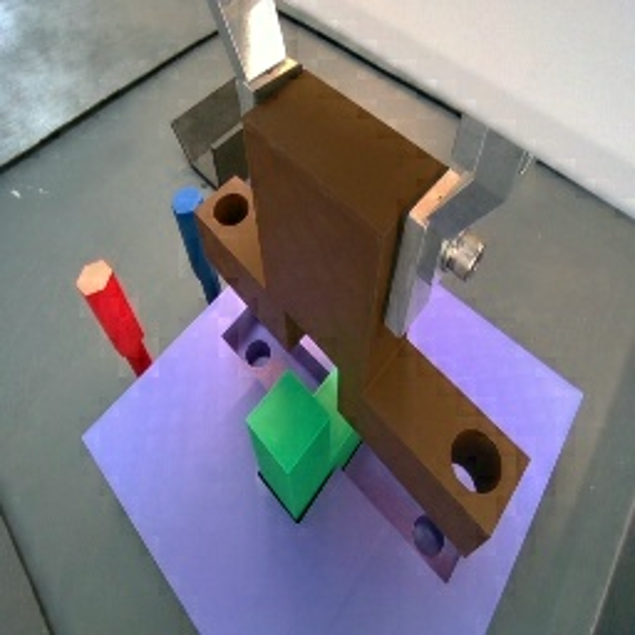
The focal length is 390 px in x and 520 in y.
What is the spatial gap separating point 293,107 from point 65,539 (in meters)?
0.28

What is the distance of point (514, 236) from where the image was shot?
38.4 cm

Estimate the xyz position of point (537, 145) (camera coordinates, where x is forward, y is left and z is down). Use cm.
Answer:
(6.1, -3.6, -2.1)

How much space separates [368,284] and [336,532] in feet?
0.44

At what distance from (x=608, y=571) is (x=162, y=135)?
53.4cm

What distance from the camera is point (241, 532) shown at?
0.22 m

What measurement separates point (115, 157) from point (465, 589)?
485 mm

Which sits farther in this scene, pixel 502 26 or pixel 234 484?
pixel 234 484

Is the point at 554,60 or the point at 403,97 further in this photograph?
the point at 403,97

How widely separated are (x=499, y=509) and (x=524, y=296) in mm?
247

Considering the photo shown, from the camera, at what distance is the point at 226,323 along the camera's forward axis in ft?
0.93

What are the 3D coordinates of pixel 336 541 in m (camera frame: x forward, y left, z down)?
(0.214, -0.014, 0.092)

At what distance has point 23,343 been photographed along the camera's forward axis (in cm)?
34.8

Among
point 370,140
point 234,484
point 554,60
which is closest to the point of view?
point 554,60

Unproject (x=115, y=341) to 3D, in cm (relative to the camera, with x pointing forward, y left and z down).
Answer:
(27.3, 13.7, 1.1)

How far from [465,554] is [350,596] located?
66 mm

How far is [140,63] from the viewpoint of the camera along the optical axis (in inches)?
21.06

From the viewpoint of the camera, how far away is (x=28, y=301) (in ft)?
1.22

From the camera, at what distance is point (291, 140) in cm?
13.1

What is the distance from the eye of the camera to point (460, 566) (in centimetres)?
20.7

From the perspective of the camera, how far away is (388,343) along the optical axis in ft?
0.54

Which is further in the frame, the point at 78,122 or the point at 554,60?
the point at 78,122

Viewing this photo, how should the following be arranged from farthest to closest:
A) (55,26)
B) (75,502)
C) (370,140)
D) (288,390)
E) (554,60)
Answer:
(55,26) → (75,502) → (288,390) → (370,140) → (554,60)
